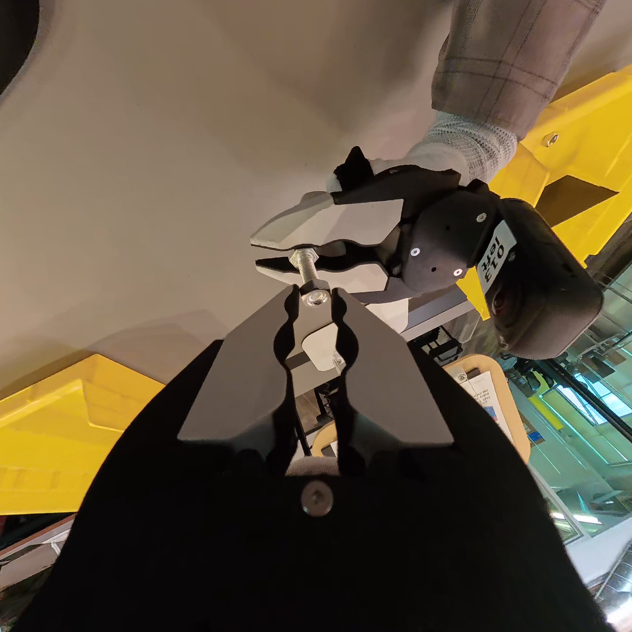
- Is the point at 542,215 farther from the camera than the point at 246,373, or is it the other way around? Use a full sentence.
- Of the point at 542,215 and the point at 246,373, the camera is farther from the point at 542,215.
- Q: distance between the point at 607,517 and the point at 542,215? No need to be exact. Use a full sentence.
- The point at 542,215 lies at a distance from the point at 607,517 of about 473 cm.
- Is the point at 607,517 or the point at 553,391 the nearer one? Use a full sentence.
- Between the point at 607,517 and the point at 553,391, the one more in the foreground is the point at 607,517.
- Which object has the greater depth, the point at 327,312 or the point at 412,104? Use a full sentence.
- Of the point at 327,312 and the point at 412,104, the more remote from the camera is the point at 327,312.
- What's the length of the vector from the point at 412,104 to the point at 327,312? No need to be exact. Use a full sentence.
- Measured in 3D, the distance from the point at 412,104 to the point at 327,312 is 30 cm.
